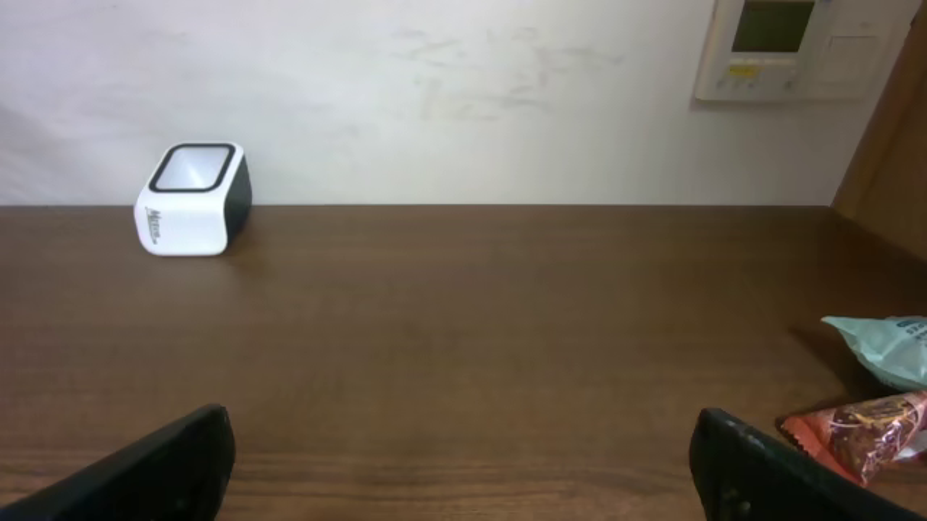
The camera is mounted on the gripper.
<question>Is the pale green packet within a radius of 30 inches around the gripper fingertips?</question>
<answer>yes</answer>
